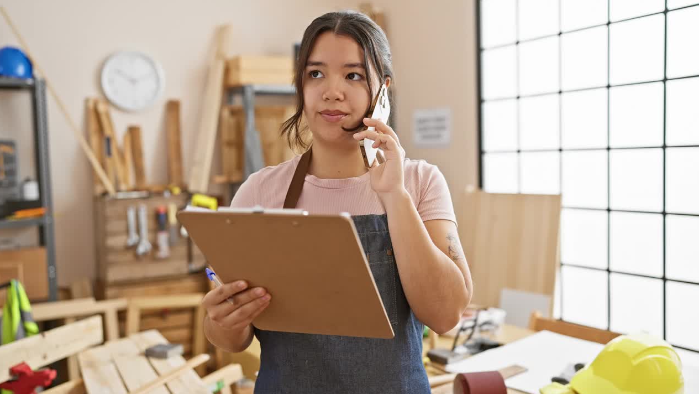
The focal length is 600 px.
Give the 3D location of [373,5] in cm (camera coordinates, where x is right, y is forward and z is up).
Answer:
(19, 473, 151)

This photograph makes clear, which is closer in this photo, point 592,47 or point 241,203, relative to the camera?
point 241,203

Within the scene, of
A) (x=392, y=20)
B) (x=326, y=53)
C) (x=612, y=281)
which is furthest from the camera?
(x=392, y=20)

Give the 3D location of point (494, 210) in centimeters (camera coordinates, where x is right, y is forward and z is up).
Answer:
(80, 329, -7)

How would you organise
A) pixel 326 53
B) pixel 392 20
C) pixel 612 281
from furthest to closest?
1. pixel 392 20
2. pixel 612 281
3. pixel 326 53

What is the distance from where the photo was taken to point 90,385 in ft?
6.81

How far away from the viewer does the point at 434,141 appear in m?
4.26

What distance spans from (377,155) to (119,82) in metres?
3.29

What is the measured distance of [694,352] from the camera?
3068 millimetres

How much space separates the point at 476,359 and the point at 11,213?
112 inches

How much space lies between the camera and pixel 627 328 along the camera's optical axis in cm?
335

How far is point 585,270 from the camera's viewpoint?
11.7 ft

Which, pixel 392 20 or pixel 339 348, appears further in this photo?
pixel 392 20

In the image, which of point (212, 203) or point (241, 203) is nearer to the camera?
point (241, 203)

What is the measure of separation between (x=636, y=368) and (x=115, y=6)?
12.8 ft

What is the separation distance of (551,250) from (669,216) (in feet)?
2.27

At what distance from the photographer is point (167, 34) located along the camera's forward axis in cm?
424

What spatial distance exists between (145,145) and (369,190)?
10.6 feet

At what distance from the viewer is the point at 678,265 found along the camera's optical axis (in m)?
3.09

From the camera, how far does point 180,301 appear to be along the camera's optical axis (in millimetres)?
3694

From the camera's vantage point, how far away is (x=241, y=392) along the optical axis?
2984 millimetres

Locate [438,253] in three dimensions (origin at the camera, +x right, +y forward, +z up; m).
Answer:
(0.17, 1.15, -0.11)

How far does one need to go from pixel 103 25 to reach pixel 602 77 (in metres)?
3.19
